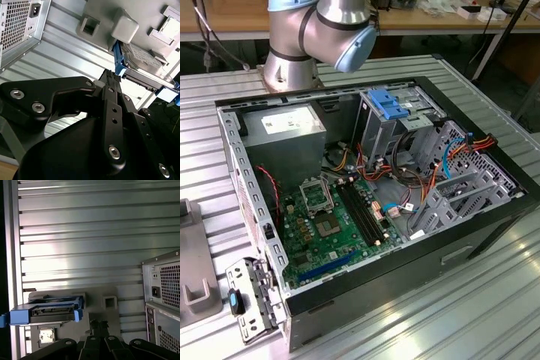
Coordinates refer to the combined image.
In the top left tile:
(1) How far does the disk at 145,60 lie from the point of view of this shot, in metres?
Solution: 0.258 metres
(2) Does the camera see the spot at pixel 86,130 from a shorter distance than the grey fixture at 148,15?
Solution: yes
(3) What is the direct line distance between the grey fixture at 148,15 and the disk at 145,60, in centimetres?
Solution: 10.9 centimetres
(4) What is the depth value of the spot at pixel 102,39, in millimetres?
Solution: 336 millimetres
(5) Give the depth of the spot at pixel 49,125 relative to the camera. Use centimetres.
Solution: 51.9 centimetres
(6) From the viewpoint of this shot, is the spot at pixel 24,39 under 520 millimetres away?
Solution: yes
